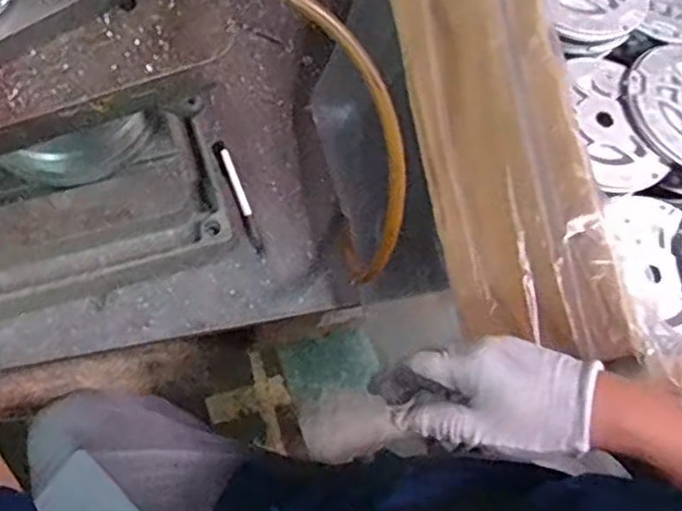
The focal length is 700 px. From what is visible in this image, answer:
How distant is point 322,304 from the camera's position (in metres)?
0.734

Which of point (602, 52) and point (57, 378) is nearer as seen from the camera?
point (602, 52)

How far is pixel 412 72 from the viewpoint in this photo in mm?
658

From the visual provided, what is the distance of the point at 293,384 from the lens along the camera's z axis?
4.411ft

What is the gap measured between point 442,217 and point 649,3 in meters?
0.295

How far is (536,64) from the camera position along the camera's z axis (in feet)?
1.953

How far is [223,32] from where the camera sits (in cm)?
43.9

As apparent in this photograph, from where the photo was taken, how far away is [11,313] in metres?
0.643

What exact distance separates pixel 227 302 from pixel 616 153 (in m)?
0.389

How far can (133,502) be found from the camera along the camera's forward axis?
574 millimetres

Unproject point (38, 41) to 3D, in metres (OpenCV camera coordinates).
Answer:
(-0.191, -0.135, 0.414)

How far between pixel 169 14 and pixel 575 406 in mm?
354

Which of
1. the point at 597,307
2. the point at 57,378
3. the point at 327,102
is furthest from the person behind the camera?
the point at 57,378

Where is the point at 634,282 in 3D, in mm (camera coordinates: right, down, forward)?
(239, 22, 621)

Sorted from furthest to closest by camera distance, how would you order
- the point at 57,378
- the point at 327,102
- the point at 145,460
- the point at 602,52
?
the point at 57,378 → the point at 327,102 → the point at 602,52 → the point at 145,460

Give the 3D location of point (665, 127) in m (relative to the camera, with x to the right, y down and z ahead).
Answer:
(0.284, -0.115, 0.668)

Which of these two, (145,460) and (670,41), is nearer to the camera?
(145,460)

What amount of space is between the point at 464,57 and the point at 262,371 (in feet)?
2.489

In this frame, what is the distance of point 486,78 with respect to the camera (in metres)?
0.618

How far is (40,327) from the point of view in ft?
2.153

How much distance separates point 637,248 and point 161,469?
0.452m

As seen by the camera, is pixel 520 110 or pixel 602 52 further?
pixel 602 52

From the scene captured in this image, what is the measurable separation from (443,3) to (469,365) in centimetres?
35.0
